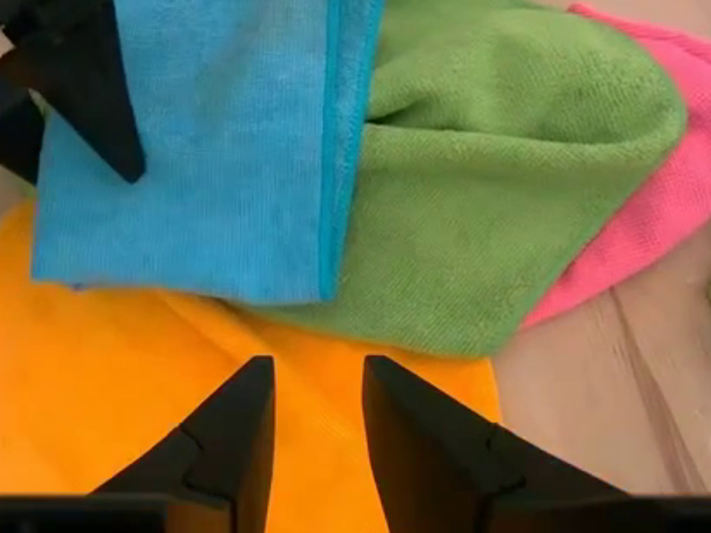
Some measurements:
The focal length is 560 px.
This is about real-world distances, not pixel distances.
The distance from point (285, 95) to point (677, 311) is 20.2 centimeters.
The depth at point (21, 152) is 25.6 centimeters.
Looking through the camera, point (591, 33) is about 26.4 centimeters away.
